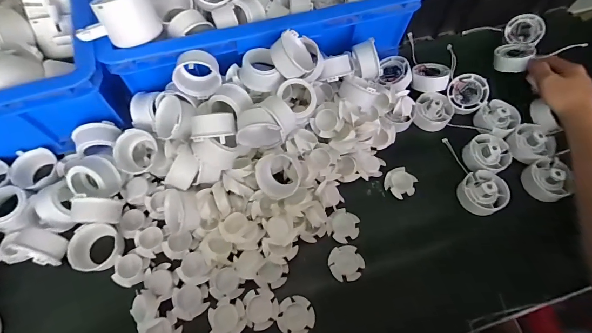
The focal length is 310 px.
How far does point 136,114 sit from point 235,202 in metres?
0.167

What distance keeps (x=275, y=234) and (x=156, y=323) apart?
0.154 metres

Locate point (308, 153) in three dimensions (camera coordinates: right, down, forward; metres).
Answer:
(0.015, -0.016, 0.390)

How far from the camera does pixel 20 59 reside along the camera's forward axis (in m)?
0.341

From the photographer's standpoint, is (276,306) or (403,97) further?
(403,97)

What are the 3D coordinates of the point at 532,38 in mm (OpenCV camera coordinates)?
(378, -205, 497)

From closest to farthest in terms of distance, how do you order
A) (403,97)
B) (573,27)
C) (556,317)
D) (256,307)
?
1. (256,307)
2. (403,97)
3. (573,27)
4. (556,317)

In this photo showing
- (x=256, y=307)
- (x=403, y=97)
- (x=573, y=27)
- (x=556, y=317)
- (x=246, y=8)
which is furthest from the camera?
(x=556, y=317)

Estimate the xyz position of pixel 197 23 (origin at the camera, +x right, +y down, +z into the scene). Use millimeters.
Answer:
(-119, -172, 374)

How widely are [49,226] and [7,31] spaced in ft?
0.750

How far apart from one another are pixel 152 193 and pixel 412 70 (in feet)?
1.351

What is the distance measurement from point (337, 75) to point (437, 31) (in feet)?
0.753

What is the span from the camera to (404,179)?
412 mm

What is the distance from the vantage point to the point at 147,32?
13.78 inches

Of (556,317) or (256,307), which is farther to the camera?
(556,317)

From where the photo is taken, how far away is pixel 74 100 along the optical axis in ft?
1.142

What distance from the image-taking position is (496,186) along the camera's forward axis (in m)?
0.388

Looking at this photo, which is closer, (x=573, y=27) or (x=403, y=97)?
(x=403, y=97)

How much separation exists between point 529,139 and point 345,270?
311 mm

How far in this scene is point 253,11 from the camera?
1.249ft

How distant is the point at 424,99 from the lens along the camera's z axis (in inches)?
18.37

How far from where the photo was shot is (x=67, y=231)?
364mm

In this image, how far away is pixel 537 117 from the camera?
450 mm
